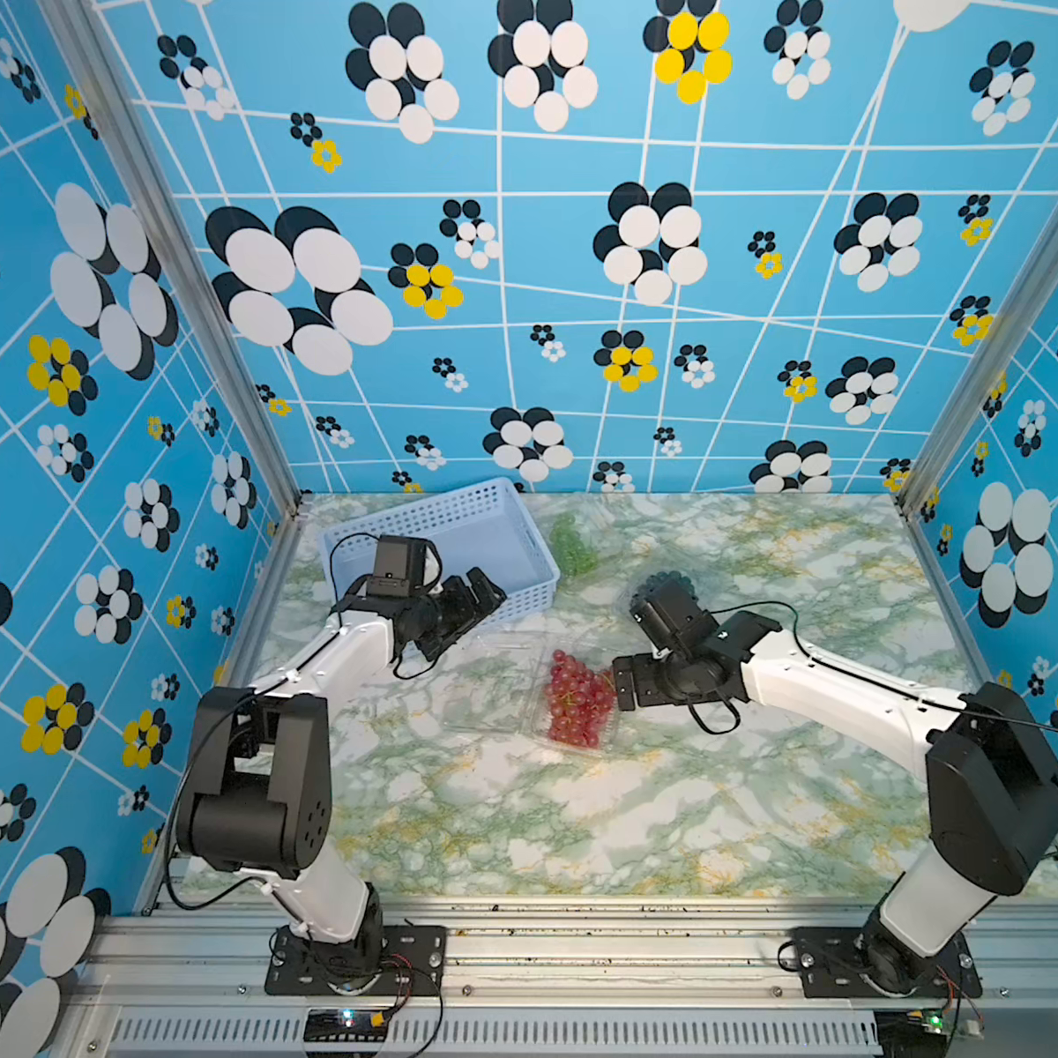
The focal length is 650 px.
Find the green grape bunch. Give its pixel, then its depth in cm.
(570, 550), 112.6 cm
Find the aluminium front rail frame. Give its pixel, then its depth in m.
(523, 981), 0.742 m
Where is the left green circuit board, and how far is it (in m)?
(323, 1024), 0.731 m
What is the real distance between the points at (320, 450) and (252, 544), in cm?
20.8
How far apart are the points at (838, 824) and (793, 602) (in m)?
0.359
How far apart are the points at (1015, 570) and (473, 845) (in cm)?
90.1
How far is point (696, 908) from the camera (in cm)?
81.5
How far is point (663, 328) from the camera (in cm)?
100.2
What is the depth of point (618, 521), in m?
1.199
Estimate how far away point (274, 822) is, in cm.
46.4
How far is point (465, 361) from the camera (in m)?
1.053
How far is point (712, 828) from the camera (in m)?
0.852
